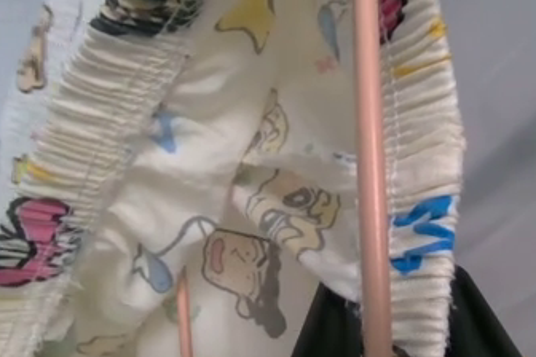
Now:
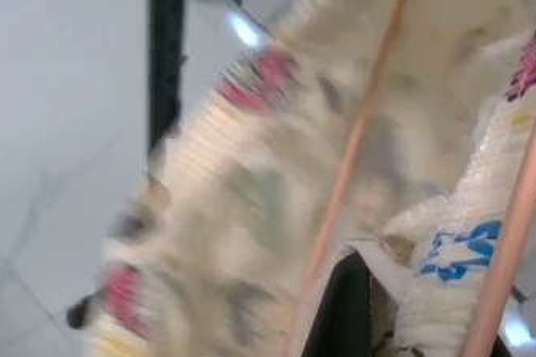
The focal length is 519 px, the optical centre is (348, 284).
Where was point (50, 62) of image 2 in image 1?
out of view
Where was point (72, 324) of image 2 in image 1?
out of view
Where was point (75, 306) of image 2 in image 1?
out of view
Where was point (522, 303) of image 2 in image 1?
out of view
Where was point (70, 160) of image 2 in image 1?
out of view
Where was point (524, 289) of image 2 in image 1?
out of view
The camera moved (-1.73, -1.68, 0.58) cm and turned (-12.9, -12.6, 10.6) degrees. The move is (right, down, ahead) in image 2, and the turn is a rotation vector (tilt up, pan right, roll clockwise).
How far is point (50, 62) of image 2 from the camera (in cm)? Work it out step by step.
Match in image 1: out of view, so can't triangulate
Depth ≈ 121.8 cm
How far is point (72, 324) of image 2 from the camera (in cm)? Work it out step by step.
Match in image 1: out of view, so can't triangulate
Depth ≈ 101.2 cm
